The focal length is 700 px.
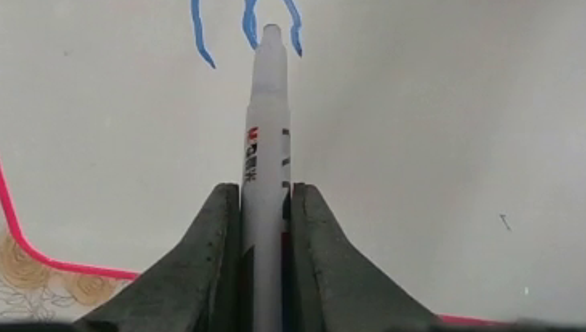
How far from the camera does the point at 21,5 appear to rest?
0.27m

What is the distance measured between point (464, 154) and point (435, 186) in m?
0.02

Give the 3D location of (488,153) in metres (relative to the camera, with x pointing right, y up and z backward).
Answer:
(0.077, 0.006, -0.278)

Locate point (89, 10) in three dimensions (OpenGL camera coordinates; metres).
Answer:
(-0.079, 0.060, -0.262)

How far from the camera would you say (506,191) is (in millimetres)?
288

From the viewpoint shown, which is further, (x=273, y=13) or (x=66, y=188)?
(x=66, y=188)

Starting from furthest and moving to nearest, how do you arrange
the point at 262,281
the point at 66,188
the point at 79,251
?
the point at 79,251, the point at 66,188, the point at 262,281

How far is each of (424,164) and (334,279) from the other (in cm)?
20.3

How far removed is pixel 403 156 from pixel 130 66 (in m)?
0.12

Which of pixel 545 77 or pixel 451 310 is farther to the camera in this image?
pixel 451 310

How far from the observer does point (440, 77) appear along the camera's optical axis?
25.9 cm

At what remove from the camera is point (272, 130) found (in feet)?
0.47

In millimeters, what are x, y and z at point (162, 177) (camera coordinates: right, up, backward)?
(-59, -5, -313)

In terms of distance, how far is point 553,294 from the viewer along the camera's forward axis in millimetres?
321

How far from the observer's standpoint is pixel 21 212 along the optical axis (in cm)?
34.2

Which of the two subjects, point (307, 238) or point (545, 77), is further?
point (545, 77)

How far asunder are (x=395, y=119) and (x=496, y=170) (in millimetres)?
47

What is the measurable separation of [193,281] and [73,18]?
205 millimetres

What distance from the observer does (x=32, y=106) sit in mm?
297

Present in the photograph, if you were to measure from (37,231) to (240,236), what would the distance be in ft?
0.89

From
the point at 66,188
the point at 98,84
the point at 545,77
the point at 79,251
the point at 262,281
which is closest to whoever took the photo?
the point at 262,281

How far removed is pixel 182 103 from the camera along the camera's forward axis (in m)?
0.28

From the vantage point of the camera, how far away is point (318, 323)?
75 millimetres
